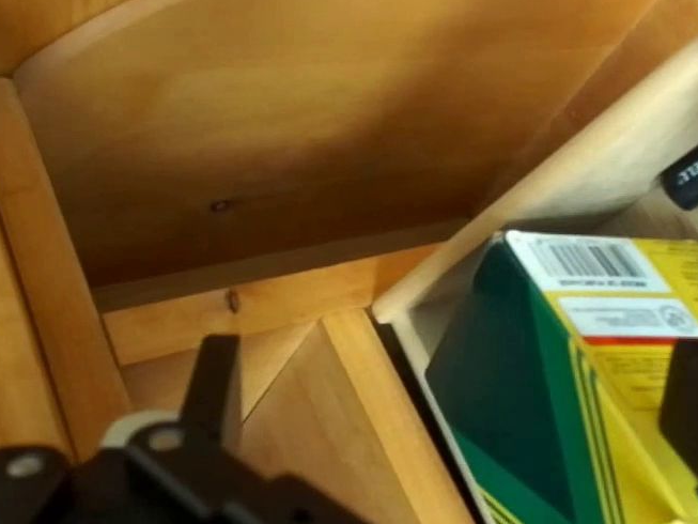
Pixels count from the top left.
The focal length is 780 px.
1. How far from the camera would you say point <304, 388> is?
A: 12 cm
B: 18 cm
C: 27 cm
C: 27 cm
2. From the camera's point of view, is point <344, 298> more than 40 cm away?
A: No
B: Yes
A: No
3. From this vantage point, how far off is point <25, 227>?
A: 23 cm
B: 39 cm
A: 23 cm
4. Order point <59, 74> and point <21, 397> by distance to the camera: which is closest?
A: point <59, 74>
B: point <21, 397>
B: point <21, 397>
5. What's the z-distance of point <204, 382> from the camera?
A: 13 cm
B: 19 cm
A: 13 cm
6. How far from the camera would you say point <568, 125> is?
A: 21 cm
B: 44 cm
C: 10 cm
B: 44 cm
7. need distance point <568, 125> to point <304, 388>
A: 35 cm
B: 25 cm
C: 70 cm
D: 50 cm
B: 25 cm
